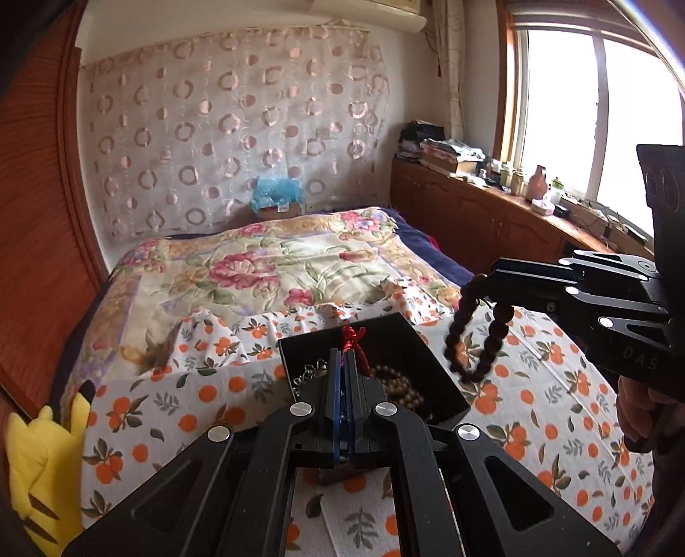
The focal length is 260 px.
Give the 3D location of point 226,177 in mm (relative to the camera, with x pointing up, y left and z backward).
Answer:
(810, 824, -1621)

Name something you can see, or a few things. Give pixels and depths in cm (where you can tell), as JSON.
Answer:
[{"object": "beads", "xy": [475, 339], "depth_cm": 31.4}, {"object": "bed", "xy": [274, 274], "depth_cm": 93.0}, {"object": "yellow plush toy", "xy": [43, 463]}, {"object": "box", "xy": [377, 339], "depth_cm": 26.7}, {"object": "orange-print cloth", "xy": [214, 377], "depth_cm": 25.2}, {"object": "window", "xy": [600, 107]}]

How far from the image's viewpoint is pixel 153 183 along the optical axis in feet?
4.560

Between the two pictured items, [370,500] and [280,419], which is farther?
[370,500]

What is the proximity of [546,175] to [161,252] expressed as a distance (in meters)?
2.043

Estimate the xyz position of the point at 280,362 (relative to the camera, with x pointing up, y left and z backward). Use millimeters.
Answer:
(-78, 68, -277)

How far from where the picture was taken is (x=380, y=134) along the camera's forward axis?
5.956ft

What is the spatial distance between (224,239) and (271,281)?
0.452 meters

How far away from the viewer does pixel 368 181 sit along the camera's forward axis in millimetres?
2013

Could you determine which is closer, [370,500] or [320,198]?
[370,500]

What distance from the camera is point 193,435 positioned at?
19.5 centimetres

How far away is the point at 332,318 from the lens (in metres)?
0.717

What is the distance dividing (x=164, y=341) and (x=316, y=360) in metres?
0.615

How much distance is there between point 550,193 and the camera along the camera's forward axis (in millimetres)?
1074

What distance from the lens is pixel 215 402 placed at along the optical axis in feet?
0.750

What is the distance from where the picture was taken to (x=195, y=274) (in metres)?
0.930

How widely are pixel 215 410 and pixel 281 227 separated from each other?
110.9cm

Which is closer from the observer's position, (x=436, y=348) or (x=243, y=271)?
(x=436, y=348)
